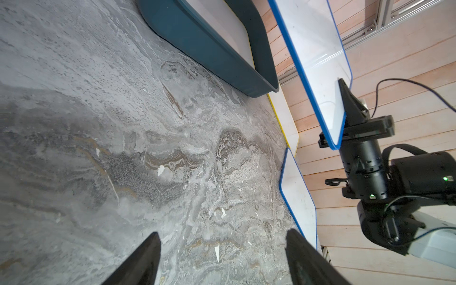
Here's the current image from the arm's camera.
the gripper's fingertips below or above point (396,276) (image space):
Above
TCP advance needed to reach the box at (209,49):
9 inches
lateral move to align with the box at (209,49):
1 inch to the left
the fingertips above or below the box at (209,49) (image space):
Below
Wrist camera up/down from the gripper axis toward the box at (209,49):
Up
